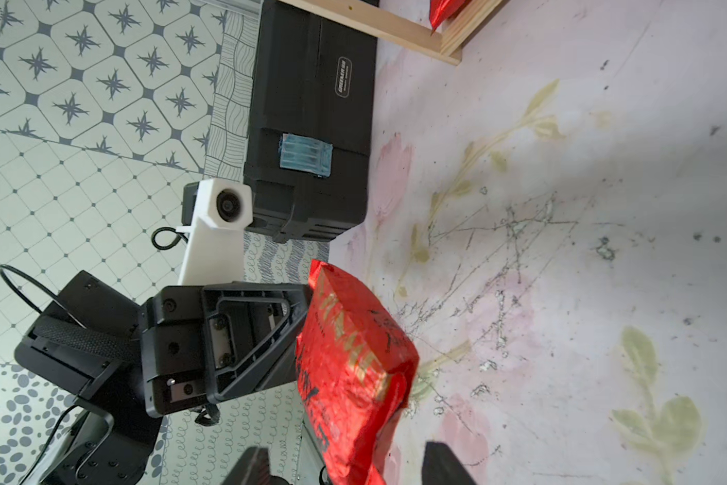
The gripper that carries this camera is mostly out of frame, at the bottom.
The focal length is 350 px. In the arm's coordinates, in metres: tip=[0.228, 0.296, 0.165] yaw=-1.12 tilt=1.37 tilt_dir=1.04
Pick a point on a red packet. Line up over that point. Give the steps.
Red packet: pixel (355, 352)
Going straight down, the gripper lands at: (699, 466)
Gap right in the image ≈ -0.013 m
Gap up in the image ≈ 0.033 m
Image right, in the arm's axes = (cos(yaw), sin(yaw)) = (cos(-1.12), sin(-1.12)) = (0.436, -0.900)
Image up, in the arm's axes = (-sin(yaw), cos(yaw)) = (0.900, 0.436)
Move = gap right × image right + gap up × image up = -0.013 × (0.436, -0.900) + 0.033 × (0.900, 0.436) = (0.024, 0.026) m
Target = tip + move = (0.228, 0.296) + (0.024, 0.026) = (0.252, 0.322) m
Length of the move = √(0.024² + 0.026²) = 0.035 m
Lined up before the move (within 0.02 m)? 0.035 ≥ 0.02, so no
